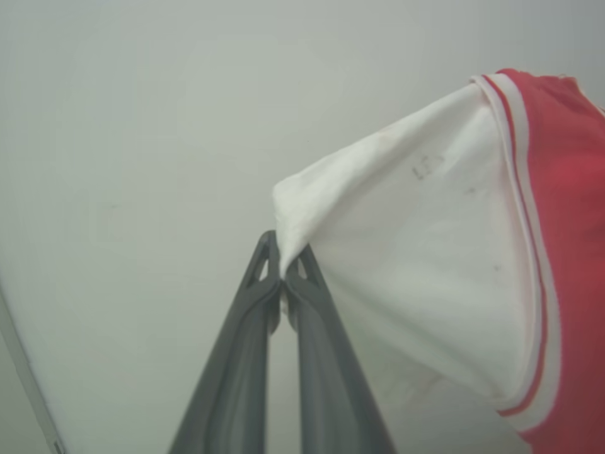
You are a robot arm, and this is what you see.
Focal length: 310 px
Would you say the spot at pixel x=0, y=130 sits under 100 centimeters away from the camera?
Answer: yes
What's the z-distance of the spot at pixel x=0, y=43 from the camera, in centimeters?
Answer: 37.3
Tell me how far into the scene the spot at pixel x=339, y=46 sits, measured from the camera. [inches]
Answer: 17.7
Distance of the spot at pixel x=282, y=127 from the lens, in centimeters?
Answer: 48.3
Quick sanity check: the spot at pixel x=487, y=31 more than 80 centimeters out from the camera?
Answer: no
